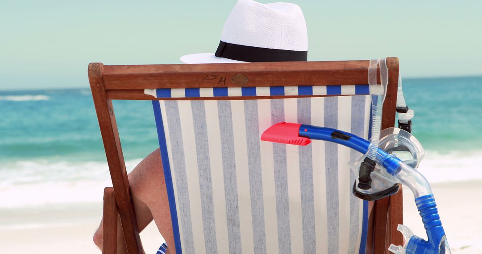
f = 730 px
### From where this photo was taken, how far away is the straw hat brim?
1.44 meters

